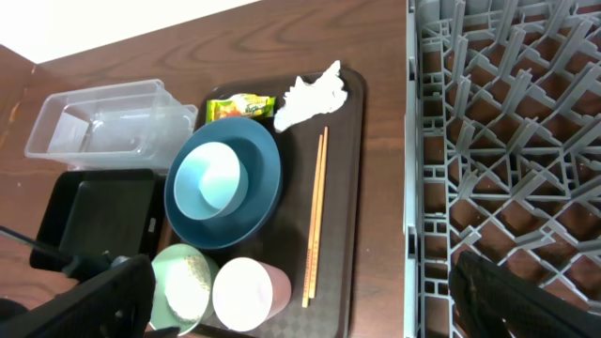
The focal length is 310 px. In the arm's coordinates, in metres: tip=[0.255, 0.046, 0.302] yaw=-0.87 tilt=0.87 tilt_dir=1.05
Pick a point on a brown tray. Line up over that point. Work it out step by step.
Brown tray: at (276, 245)
Where the gripper would land: (395, 284)
Error right in the picture ≈ -0.158 m
Error up in the picture ≈ 0.051 m
Picture right, in the arm's axes = (cos(yaw), sin(yaw)) = (cos(-0.87), sin(-0.87)) = (0.645, -0.764)
Picture up, in the arm's axes = (-sin(yaw), cos(yaw)) = (0.764, 0.645)
Move = error right * picture right + error up * picture up = -0.158 * (0.645, -0.764) + 0.051 * (0.764, 0.645) = (-0.063, 0.154) m
New position = tip + move = (0.255, 0.046) + (-0.063, 0.154) = (0.192, 0.200) m
Length of the move = sqrt((-0.063)^2 + 0.154^2) = 0.166 m
Lined up before the move (within 0.02 m)? 0.166 >= 0.02, so no
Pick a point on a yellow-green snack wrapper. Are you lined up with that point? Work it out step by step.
Yellow-green snack wrapper: at (251, 106)
Where the gripper would land: (395, 284)
Error right in the picture ≈ -0.205 m
Error up in the picture ≈ 0.279 m
Picture right, in the arm's axes = (cos(yaw), sin(yaw)) = (cos(-0.87), sin(-0.87)) = (0.645, -0.764)
Picture up, in the arm's axes = (-sin(yaw), cos(yaw)) = (0.764, 0.645)
Move = error right * picture right + error up * picture up = -0.205 * (0.645, -0.764) + 0.279 * (0.764, 0.645) = (0.081, 0.337) m
New position = tip + move = (0.255, 0.046) + (0.081, 0.337) = (0.336, 0.383) m
Length of the move = sqrt(0.081^2 + 0.337^2) = 0.347 m
Lined up (within 0.02 m)? 0.347 >= 0.02, so no
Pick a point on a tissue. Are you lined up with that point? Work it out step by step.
Tissue: at (317, 98)
Where the gripper would land: (395, 284)
Error right in the picture ≈ -0.084 m
Error up in the picture ≈ 0.262 m
Picture right, in the arm's axes = (cos(yaw), sin(yaw)) = (cos(-0.87), sin(-0.87)) = (0.645, -0.764)
Picture up, in the arm's axes = (-sin(yaw), cos(yaw)) = (0.764, 0.645)
Move = error right * picture right + error up * picture up = -0.084 * (0.645, -0.764) + 0.262 * (0.764, 0.645) = (0.146, 0.233) m
New position = tip + move = (0.255, 0.046) + (0.146, 0.233) = (0.401, 0.279) m
Length of the move = sqrt(0.146^2 + 0.233^2) = 0.275 m
Lined up (within 0.02 m)? 0.275 >= 0.02, so no
